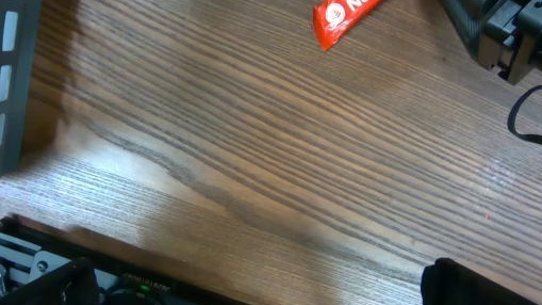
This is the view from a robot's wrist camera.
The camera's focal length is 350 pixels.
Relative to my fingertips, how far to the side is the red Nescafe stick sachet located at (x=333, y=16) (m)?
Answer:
Maybe 0.054m right.
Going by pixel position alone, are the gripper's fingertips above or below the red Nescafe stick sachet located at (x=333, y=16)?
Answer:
The gripper's fingertips appear below the red Nescafe stick sachet located at (x=333, y=16) in the frame.
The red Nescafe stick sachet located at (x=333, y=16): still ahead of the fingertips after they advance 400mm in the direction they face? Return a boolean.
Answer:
false
